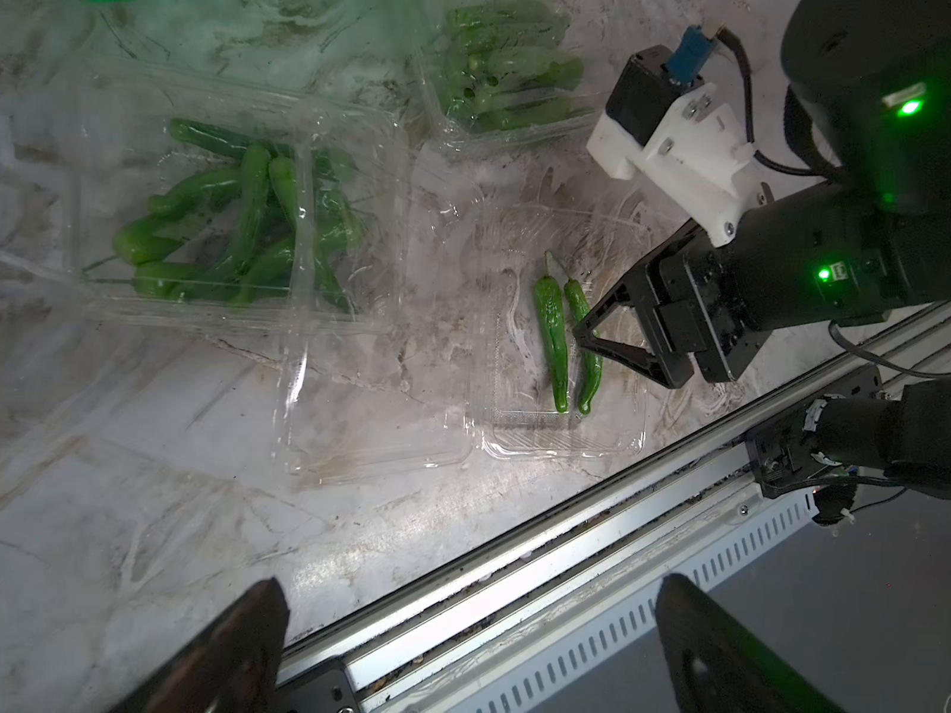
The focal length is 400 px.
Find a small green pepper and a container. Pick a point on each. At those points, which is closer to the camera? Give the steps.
Small green pepper: pixel (549, 298), depth ≈ 32.9 cm
Container: pixel (125, 150), depth ≈ 26.1 cm
Depths: 26.1 < 32.9
Closer to the camera: container
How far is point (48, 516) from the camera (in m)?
0.247
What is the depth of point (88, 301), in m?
0.255
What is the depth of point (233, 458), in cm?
27.6
